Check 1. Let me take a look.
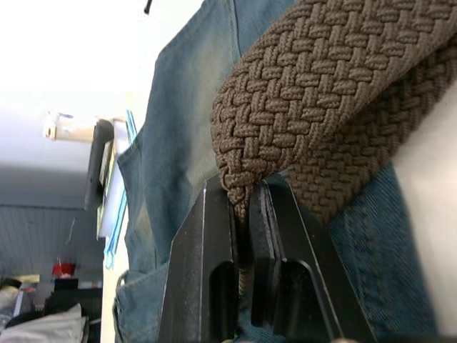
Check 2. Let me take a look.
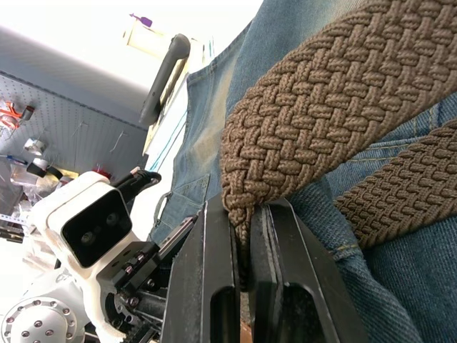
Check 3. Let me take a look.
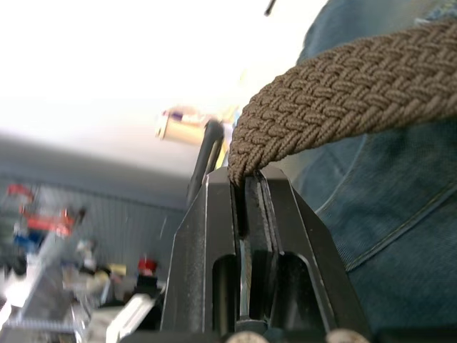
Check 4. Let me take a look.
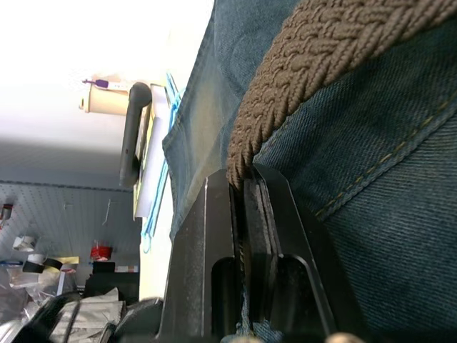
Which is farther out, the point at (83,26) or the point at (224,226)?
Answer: the point at (83,26)
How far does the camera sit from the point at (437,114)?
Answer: 7.0 cm
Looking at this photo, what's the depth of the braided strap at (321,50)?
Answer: 6.1 cm
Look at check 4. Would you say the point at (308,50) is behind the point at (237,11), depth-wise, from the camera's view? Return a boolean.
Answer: false
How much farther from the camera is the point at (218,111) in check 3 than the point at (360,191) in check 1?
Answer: 70.2 cm
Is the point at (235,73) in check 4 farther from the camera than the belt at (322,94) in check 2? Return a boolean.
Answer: true
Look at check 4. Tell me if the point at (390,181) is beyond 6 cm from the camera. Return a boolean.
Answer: true
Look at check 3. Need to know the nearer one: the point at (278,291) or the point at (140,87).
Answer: the point at (278,291)
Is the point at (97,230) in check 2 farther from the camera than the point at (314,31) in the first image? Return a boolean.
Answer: true
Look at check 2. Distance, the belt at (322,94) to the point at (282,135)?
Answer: 1.6 cm
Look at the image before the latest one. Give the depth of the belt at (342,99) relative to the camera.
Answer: 6.9 cm
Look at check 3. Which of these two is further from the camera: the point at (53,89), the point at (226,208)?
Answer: the point at (53,89)
